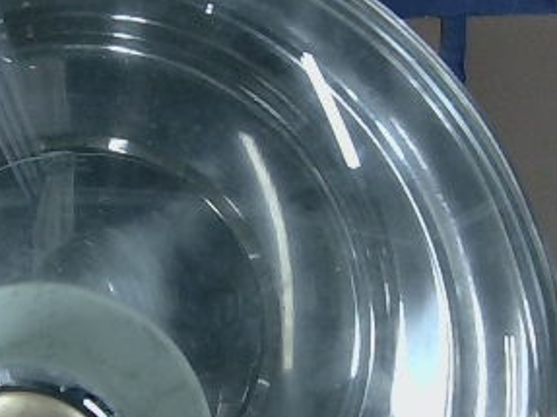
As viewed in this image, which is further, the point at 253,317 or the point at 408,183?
the point at 253,317

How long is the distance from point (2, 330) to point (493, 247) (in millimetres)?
118

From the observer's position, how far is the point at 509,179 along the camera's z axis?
0.21m

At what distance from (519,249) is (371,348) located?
70 mm

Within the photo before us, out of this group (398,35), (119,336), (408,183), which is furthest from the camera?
(408,183)

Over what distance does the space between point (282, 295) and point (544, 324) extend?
96 millimetres

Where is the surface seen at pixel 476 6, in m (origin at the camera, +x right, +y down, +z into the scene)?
(0.073, -0.075, 0.351)

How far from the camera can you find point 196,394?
0.584 feet

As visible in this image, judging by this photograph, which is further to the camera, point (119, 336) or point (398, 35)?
point (398, 35)

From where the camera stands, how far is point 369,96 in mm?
224

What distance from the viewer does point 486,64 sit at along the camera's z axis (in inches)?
13.89

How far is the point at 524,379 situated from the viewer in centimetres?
22.4

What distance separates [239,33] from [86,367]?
103 millimetres

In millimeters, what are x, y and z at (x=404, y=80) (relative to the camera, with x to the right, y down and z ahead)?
(29, -29, 215)

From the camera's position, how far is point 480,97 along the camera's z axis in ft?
1.16

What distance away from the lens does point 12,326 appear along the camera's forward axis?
0.16m

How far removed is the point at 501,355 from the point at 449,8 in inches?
6.52

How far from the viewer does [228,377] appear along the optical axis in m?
0.30

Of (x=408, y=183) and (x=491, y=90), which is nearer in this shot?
(x=408, y=183)

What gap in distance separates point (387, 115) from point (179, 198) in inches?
3.68

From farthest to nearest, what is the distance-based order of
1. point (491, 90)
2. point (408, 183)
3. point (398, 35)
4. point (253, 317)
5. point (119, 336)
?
point (491, 90), point (253, 317), point (408, 183), point (398, 35), point (119, 336)

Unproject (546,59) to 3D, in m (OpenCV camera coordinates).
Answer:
(0.099, -0.056, 0.355)

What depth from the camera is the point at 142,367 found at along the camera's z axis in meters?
0.17
